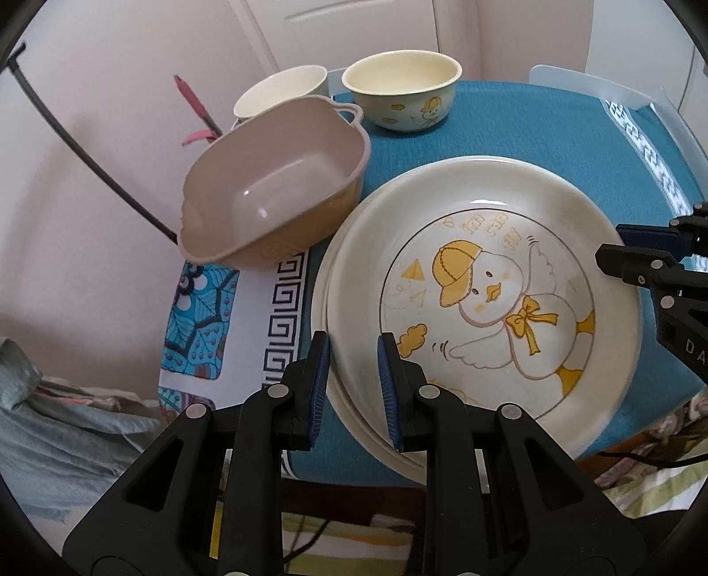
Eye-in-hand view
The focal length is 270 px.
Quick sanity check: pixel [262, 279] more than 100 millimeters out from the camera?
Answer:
yes
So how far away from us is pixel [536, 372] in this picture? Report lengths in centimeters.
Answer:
11.8 centimeters
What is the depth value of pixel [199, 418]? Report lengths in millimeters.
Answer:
59 millimeters
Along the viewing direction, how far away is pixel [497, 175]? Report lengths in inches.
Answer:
5.8 inches
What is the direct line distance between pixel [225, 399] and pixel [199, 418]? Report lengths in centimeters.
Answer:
12.4 centimeters
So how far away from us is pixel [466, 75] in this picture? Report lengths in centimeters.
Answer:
91.3 centimeters
